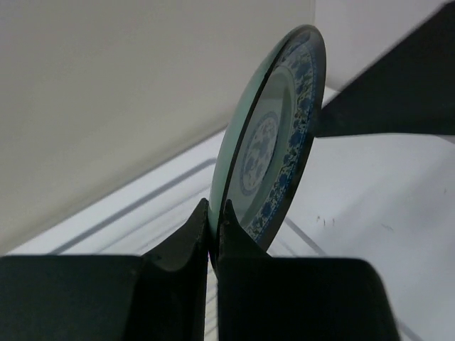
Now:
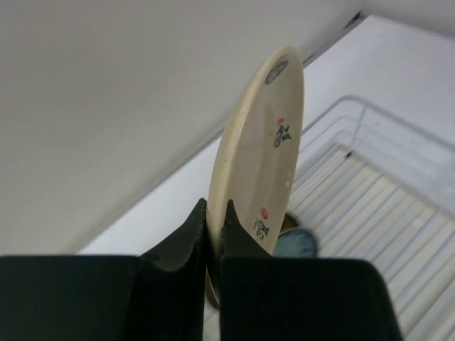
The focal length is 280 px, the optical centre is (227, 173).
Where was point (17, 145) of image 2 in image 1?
out of view
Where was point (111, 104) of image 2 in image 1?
out of view
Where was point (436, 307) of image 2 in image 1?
out of view
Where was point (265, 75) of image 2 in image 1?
moved
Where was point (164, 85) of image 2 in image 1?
[30, 127]
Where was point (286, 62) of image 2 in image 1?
moved
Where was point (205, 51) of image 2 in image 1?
[85, 97]
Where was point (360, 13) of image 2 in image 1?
hidden
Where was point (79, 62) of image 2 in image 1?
out of view
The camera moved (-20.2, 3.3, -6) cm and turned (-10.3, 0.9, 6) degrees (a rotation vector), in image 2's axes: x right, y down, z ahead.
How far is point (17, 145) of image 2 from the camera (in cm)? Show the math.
Same point in image 1: out of view, so can't triangulate
Depth ≈ 34.8 cm
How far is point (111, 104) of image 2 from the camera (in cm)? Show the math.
Same point in image 1: out of view, so can't triangulate
Depth ≈ 40.0 cm
